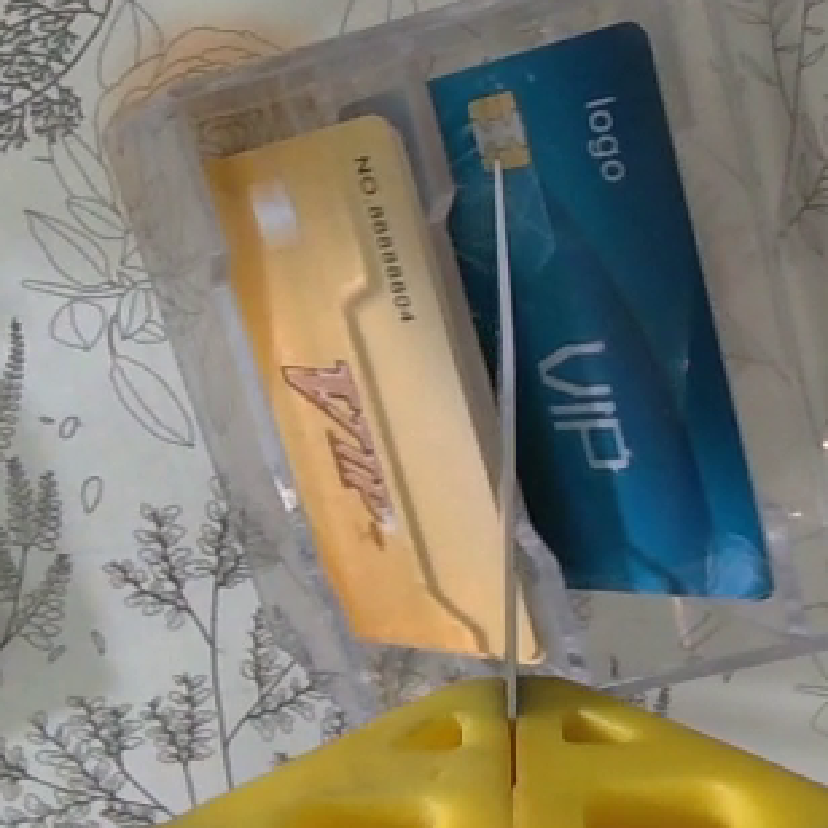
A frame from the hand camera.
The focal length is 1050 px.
- i need the depth for the blue credit card seen at (635, 485)
[cm]
- Around 16.2 cm
- longest dimension the orange-tan credit card seen at (337, 278)
[cm]
- Around 8.6 cm
- Say the depth of the orange-tan credit card seen at (337, 278). [cm]
- Around 16.2 cm
